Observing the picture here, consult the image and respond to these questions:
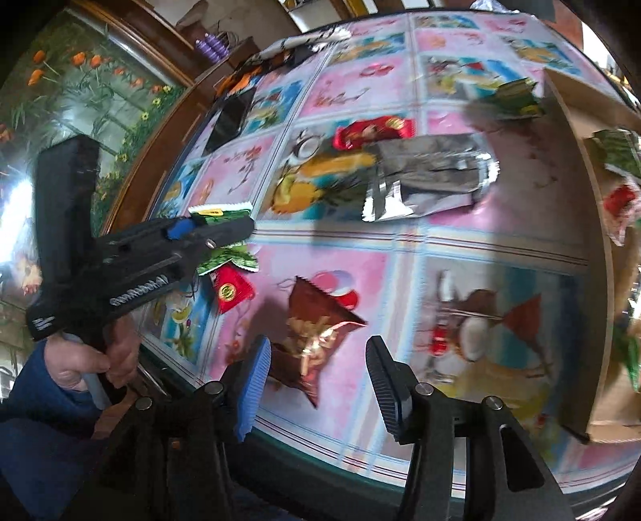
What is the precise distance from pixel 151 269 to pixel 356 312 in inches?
4.72

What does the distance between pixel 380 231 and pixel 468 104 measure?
163 millimetres

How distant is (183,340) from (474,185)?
277 millimetres

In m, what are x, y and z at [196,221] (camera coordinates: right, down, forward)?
(-0.095, -0.044, 0.175)

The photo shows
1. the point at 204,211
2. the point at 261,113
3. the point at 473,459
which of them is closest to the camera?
the point at 473,459

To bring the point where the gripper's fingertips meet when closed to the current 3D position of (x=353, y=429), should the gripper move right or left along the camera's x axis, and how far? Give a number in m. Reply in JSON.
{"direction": "right", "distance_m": 0.021}

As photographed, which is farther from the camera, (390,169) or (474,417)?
(390,169)

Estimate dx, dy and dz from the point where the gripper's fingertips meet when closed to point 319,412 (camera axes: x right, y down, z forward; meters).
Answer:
(0.001, 0.050, 0.011)

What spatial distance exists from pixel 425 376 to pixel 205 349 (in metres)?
0.180

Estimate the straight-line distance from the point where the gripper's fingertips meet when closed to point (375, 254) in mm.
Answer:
68

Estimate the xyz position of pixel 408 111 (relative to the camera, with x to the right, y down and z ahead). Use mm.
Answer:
(86, -154, 180)

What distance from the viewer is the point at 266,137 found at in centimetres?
26.6

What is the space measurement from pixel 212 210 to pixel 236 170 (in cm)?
12.1

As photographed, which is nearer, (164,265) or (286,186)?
(164,265)

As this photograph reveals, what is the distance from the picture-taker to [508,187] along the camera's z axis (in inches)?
4.87

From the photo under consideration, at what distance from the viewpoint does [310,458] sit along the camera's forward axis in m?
0.130

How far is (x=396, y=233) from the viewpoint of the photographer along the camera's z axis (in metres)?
0.153

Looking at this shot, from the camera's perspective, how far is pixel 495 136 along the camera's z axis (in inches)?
5.34

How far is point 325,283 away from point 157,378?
225mm

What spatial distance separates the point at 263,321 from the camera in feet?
0.589

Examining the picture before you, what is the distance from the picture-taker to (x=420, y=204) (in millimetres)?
135

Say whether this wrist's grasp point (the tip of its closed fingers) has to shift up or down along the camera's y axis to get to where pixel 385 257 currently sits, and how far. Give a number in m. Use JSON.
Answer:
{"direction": "up", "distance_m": 0.049}

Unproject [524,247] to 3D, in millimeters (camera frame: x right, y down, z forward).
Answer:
(129, -18, 111)

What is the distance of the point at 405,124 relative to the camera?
0.539 feet

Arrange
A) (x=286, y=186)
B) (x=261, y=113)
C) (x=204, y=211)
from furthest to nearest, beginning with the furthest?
(x=261, y=113) → (x=286, y=186) → (x=204, y=211)

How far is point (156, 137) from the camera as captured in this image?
830mm

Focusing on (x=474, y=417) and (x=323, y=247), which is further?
(x=323, y=247)
